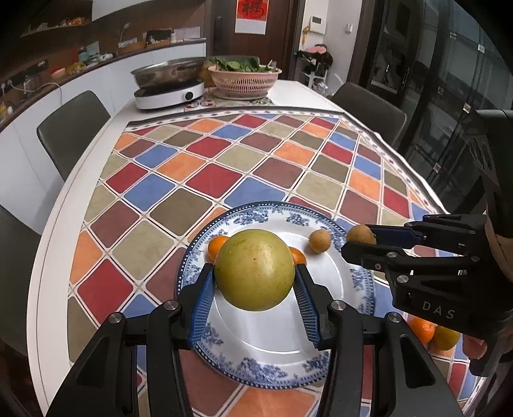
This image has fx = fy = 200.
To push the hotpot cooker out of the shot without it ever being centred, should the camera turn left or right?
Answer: right
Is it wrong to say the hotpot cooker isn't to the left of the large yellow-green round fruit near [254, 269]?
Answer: yes
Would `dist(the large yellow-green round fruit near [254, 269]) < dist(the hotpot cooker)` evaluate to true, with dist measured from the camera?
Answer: yes
